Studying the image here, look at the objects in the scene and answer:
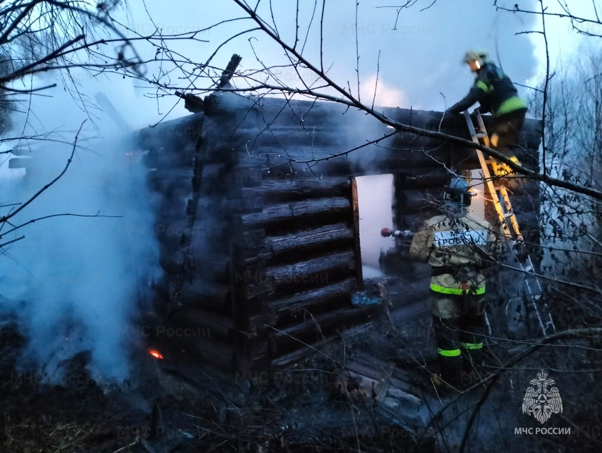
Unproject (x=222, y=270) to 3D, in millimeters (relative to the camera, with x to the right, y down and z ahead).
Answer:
(-926, 520, 4492)

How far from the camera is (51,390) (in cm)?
442

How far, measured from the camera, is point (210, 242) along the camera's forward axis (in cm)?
476

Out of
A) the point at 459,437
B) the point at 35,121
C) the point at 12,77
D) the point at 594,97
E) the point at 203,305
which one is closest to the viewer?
the point at 12,77

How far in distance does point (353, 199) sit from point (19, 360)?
509 cm

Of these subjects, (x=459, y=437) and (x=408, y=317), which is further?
(x=408, y=317)

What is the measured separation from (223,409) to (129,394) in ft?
4.44

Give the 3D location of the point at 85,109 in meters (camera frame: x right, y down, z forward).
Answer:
(-1.68, -0.91, 2.95)

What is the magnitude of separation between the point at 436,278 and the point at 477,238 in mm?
655

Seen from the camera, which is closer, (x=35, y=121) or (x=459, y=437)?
(x=459, y=437)

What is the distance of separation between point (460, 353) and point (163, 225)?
178 inches

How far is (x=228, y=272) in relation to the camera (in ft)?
14.6

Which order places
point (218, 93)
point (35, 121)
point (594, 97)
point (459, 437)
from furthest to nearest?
point (594, 97)
point (35, 121)
point (218, 93)
point (459, 437)

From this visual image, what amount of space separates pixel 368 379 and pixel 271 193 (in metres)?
2.44

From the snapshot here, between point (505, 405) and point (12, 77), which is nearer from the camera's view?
point (12, 77)

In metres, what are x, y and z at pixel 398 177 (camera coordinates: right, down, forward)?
(1.65, -0.83, 6.42)

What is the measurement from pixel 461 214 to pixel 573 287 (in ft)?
5.23

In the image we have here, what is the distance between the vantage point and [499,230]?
5555mm

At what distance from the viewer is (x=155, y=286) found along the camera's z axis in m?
6.04

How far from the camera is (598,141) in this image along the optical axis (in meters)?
10.5

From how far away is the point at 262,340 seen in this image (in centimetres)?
447

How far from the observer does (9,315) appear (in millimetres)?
6363

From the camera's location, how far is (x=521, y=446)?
321cm
